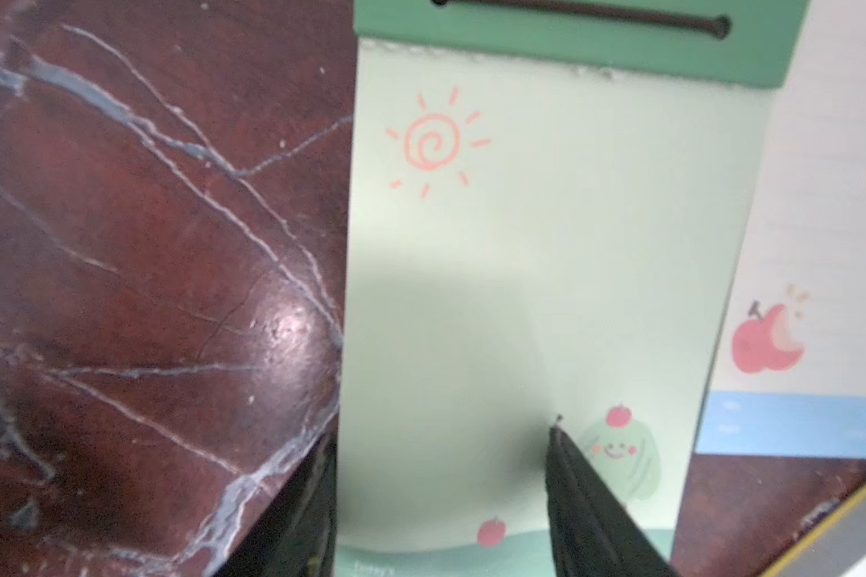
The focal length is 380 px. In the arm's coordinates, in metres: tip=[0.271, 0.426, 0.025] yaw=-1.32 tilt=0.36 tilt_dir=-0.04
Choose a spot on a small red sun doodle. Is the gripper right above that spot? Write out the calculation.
Small red sun doodle: pixel (433, 140)
Where the gripper would land: (443, 451)
Offset right in the image ~ -0.004 m
Offset up in the image ~ 0.070 m
Image right, in the arm's axes = (cos(yaw), sin(yaw)) = (cos(-1.32), sin(-1.32)) = (0.248, -0.969)
Image up, in the arm's axes = (-sin(yaw), cos(yaw)) = (0.969, 0.248)
Move = offset right * image right + offset up * image up = -0.004 * (0.248, -0.969) + 0.070 * (0.969, 0.248) = (0.067, 0.021) m
New position = tip + move = (0.271, 0.426) + (0.067, 0.021) = (0.338, 0.447) m
Distance to move = sqrt(0.067**2 + 0.021**2) = 0.070 m
Lined up (within 0.02 m)? 0.070 >= 0.02, so no
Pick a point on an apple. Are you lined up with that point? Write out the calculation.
Apple: pixel (766, 348)
Where the gripper would land: (443, 451)
Offset right in the image ~ 0.083 m
Offset up in the image ~ 0.023 m
Image right, in the arm's axes = (cos(yaw), sin(yaw)) = (cos(-1.32), sin(-1.32)) = (0.248, -0.969)
Image up, in the arm's axes = (-sin(yaw), cos(yaw)) = (0.969, 0.248)
Move = offset right * image right + offset up * image up = 0.083 * (0.248, -0.969) + 0.023 * (0.969, 0.248) = (0.043, -0.075) m
New position = tip + move = (0.271, 0.426) + (0.043, -0.075) = (0.314, 0.351) m
Distance to move = sqrt(0.043**2 + (-0.075)**2) = 0.086 m
Lined up (within 0.02 m)? 0.086 >= 0.02, so no
